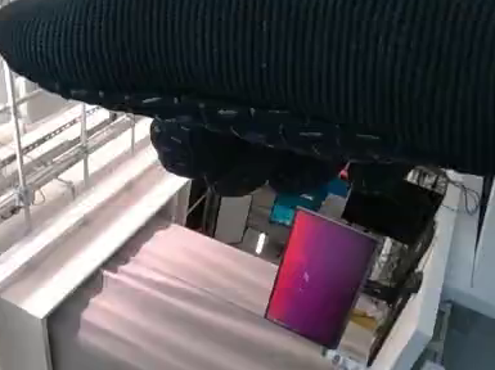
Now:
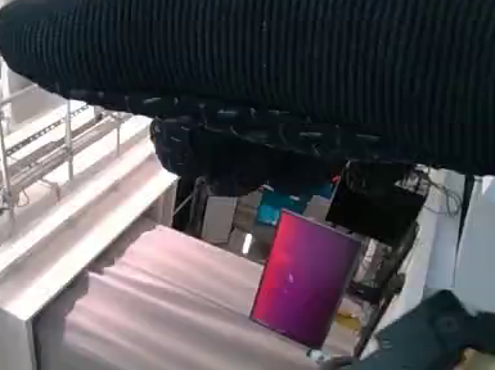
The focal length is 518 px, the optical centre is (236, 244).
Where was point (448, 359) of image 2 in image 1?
moved
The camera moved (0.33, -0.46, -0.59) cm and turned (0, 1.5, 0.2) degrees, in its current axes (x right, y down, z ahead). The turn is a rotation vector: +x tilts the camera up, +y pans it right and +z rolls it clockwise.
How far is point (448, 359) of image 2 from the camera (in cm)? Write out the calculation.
In image 1: it moved, so can't triangulate
Depth ~ 21.9 cm
